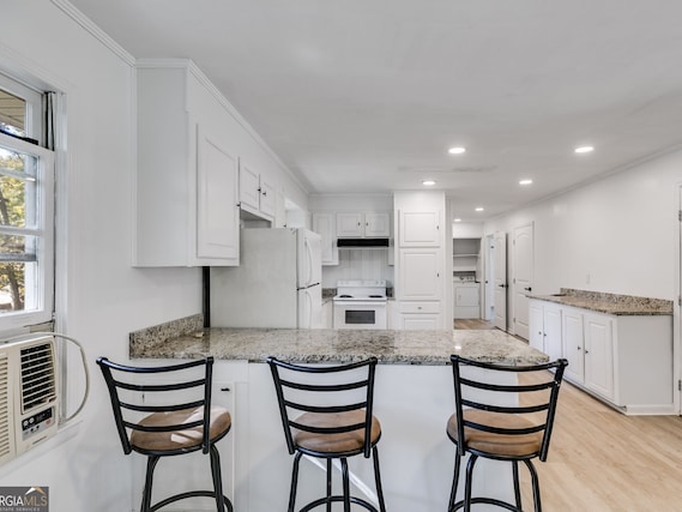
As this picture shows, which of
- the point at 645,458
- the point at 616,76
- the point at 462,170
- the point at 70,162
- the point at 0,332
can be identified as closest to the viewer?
the point at 0,332

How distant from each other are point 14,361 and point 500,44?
2275 mm

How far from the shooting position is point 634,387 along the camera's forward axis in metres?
3.10

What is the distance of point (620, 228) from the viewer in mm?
3754

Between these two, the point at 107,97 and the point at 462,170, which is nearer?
the point at 107,97

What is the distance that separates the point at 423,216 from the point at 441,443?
345 centimetres

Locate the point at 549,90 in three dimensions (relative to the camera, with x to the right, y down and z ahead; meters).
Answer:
(1.21, -0.96, 2.08)

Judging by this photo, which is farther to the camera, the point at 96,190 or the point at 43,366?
the point at 96,190

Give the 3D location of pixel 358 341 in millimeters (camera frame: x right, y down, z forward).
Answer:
(109, 497, 2138)

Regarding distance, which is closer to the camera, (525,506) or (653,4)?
(653,4)

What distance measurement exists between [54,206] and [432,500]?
7.06 ft

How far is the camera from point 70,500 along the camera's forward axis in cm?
156

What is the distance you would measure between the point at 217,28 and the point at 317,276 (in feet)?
6.67

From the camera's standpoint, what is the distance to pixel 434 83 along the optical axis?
2011mm

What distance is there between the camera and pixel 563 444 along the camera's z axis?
264cm

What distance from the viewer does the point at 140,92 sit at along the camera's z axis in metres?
1.90

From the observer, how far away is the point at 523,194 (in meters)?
5.28

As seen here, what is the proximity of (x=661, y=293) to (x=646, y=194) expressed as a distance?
944mm

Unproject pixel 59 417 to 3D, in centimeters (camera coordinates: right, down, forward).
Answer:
(-112, 64, 151)

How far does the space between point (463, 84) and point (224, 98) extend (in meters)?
1.41

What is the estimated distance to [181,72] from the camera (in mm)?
1878

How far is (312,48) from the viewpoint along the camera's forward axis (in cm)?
172

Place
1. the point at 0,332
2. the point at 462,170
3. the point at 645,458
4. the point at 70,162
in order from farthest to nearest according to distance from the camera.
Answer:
the point at 462,170 > the point at 645,458 > the point at 70,162 > the point at 0,332
